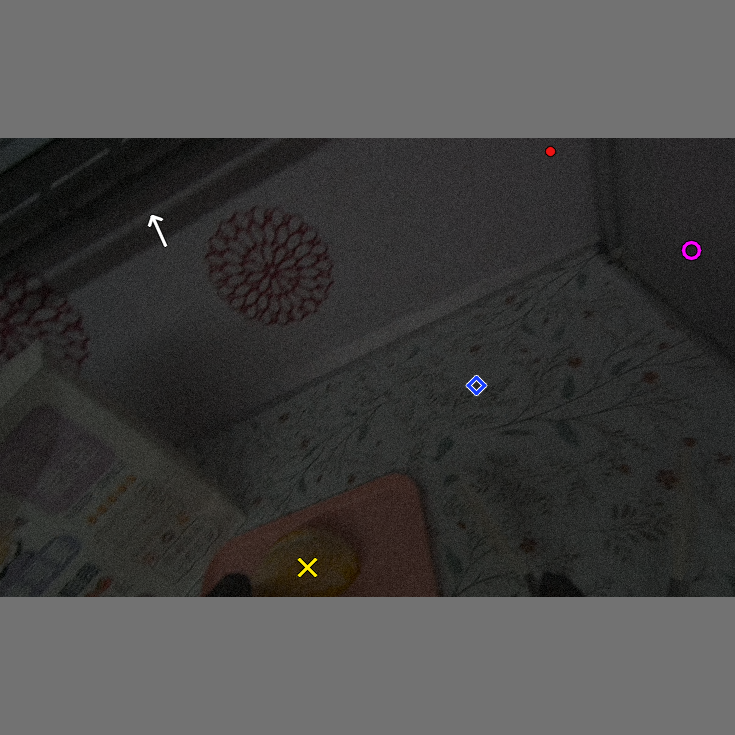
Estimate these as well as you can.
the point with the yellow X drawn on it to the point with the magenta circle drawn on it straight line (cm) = 52.1
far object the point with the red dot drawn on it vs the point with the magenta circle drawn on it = point with the red dot drawn on it
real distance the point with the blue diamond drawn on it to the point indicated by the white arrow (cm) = 44.8
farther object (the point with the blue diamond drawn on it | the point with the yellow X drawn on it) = point with the blue diamond drawn on it
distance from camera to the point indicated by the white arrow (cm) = 53.2
